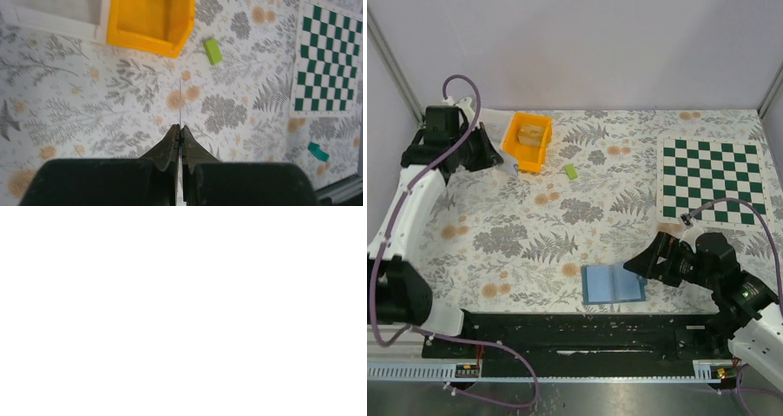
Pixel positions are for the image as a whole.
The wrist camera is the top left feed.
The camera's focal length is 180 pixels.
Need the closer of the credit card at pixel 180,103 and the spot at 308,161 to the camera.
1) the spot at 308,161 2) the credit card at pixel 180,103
2

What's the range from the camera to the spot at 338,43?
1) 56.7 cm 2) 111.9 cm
1

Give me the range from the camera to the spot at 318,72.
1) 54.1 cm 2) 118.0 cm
1

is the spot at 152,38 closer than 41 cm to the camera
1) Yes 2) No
1

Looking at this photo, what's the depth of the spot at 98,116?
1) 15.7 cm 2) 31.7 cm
2

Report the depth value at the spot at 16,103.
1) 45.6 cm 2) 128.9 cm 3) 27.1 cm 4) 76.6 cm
3

